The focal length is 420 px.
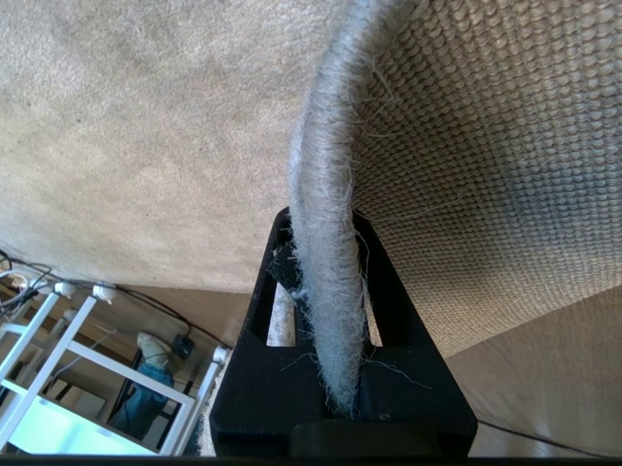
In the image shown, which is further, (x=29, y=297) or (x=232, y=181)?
(x=29, y=297)

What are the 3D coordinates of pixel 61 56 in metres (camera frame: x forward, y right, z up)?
(0.352, -0.216, 0.153)

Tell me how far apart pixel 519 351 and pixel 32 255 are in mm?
1111

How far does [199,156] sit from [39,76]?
16.8 centimetres

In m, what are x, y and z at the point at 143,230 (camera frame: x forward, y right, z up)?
(0.629, -0.256, 0.003)

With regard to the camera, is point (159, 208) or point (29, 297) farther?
point (29, 297)

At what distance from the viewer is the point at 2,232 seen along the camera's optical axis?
3.107 ft

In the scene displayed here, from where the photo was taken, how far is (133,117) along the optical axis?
0.394m

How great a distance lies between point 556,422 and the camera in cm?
74.6

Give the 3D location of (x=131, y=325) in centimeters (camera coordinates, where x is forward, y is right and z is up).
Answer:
(142.7, -62.6, -32.4)

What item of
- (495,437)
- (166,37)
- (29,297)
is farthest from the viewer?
(29,297)

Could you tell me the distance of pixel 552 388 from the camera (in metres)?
0.631

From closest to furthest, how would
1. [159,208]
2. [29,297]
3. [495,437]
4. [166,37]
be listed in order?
[166,37]
[159,208]
[495,437]
[29,297]

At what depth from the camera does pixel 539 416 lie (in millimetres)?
750

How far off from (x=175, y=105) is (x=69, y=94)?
0.126 m

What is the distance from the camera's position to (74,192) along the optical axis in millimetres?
600

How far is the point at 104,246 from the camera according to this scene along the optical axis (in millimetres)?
766

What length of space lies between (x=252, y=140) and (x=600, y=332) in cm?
41.2

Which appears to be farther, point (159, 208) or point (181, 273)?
point (181, 273)

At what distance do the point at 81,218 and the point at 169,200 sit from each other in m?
0.264

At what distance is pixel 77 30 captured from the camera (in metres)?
0.320

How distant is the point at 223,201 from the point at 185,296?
19.07 inches

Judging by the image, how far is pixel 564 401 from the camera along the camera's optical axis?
655mm
